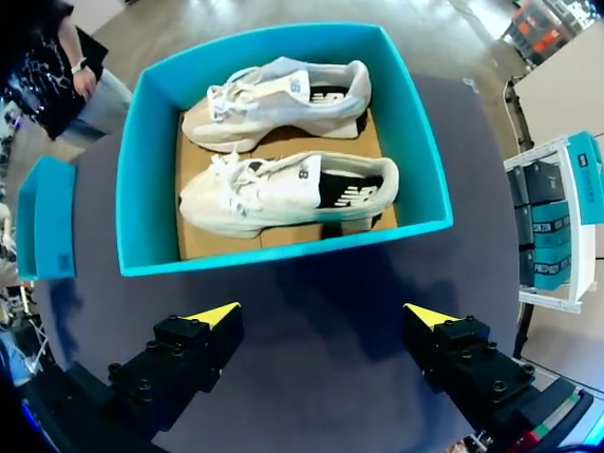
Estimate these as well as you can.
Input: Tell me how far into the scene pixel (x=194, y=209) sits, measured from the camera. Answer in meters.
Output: 0.272
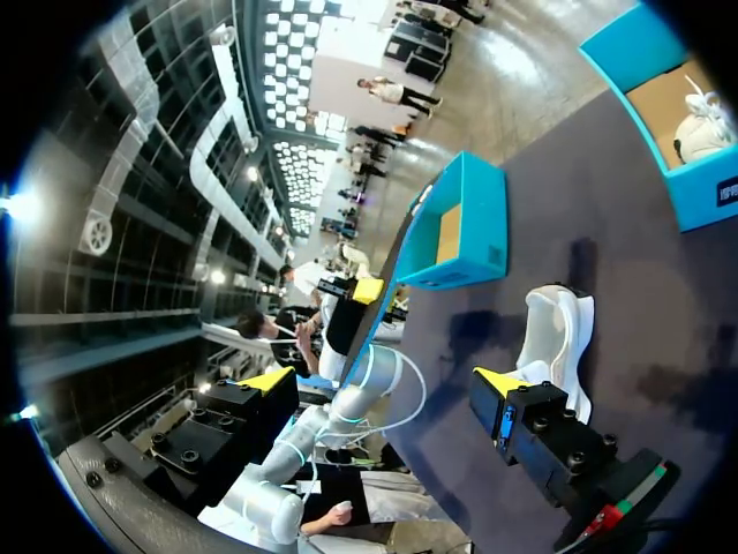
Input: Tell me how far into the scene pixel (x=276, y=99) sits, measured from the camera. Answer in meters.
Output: 4.565
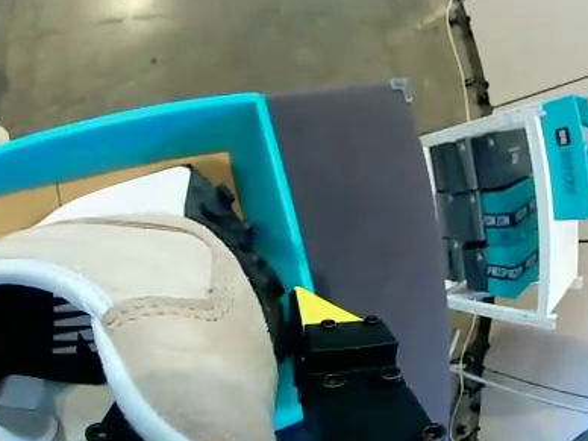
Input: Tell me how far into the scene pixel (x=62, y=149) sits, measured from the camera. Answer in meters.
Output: 0.203
